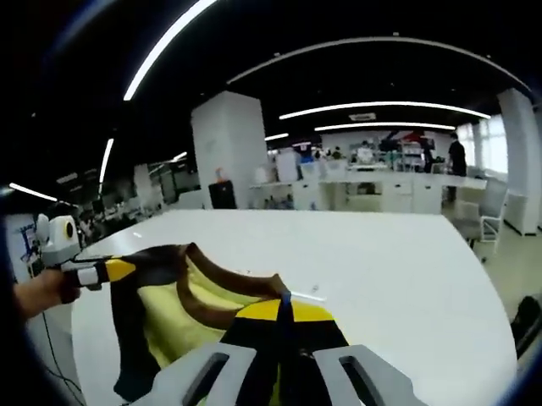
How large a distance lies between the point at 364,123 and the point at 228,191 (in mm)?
4983

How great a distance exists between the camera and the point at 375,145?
4.987m

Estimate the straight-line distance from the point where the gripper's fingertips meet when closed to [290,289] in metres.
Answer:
0.289

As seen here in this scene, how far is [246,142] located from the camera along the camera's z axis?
2.955 metres

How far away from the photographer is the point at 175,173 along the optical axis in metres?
4.737

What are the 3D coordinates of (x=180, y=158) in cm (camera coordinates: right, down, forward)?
(-307.9, -182.3, 469.1)

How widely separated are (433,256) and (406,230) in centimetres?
20.1

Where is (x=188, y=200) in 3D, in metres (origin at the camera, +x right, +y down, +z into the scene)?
(-0.976, -0.178, 1.712)

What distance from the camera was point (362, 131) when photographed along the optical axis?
16.681 ft

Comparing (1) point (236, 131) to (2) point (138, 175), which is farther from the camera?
(2) point (138, 175)

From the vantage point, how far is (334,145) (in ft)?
18.713

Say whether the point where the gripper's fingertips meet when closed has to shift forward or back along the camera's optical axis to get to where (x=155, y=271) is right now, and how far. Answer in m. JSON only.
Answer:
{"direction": "forward", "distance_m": 0.056}

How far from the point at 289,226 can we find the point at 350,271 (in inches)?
16.20

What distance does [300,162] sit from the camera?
2468mm

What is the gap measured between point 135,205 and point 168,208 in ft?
3.550

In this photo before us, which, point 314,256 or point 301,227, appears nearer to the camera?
point 314,256

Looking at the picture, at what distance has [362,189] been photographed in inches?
173.76

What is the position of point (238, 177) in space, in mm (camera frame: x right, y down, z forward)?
(-701, -668, 2847)

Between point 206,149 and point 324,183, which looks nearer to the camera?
point 324,183

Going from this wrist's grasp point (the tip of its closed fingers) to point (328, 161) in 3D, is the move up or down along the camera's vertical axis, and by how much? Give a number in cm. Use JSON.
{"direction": "up", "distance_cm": 77.2}

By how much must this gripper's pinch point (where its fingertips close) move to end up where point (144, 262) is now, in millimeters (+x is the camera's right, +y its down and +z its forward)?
(-195, 5, 57)

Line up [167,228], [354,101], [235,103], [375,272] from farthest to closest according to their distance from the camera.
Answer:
[354,101], [235,103], [167,228], [375,272]

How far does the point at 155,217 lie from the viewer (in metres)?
1.474

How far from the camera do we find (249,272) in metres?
0.481

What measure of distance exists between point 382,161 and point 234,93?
4573 millimetres

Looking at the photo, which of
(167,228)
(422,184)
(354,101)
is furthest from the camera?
(354,101)

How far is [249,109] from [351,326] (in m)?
3.601
